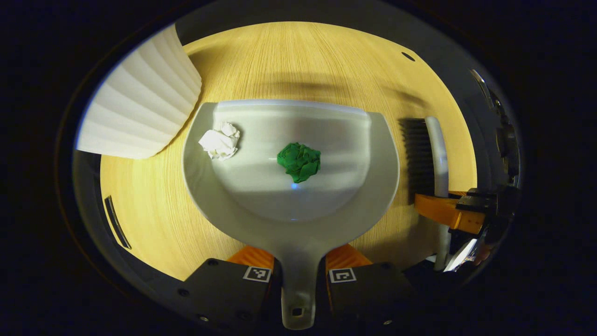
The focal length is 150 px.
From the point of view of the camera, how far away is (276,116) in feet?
0.46

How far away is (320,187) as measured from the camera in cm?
14.4

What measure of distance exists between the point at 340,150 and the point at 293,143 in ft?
0.16

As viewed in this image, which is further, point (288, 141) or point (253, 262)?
point (288, 141)

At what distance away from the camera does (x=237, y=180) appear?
0.443 ft

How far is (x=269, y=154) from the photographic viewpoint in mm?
142

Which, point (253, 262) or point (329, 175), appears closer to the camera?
point (253, 262)

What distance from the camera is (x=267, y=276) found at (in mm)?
60

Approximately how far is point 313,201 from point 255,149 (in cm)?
8.1

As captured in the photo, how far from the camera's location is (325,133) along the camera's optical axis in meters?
0.15

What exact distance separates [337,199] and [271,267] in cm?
9.7

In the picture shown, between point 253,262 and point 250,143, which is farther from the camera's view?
point 250,143

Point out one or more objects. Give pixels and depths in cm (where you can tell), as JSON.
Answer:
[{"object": "white paper wad", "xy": [220, 140]}, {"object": "dustpan", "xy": [326, 206], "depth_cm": 14.2}, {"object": "green paper wad", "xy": [298, 161]}, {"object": "white ribbed garbage bin", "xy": [140, 107]}, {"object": "broom", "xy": [431, 159]}]

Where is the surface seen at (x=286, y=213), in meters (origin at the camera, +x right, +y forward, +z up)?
(-0.011, 0.137, -0.047)

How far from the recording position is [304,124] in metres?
0.14

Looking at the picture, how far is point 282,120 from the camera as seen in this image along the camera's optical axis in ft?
0.47

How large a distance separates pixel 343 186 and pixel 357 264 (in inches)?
3.54

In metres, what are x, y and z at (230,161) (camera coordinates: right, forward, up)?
(-0.067, 0.135, 0.010)
